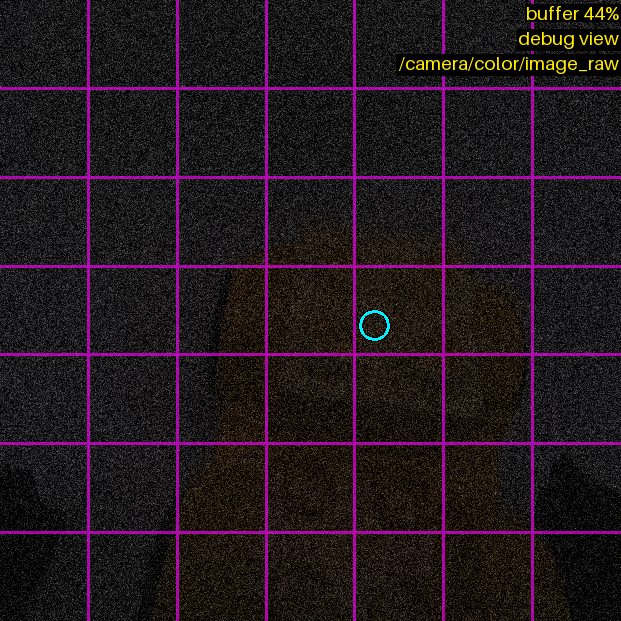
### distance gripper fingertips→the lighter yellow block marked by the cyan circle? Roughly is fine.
About 0.04 meters

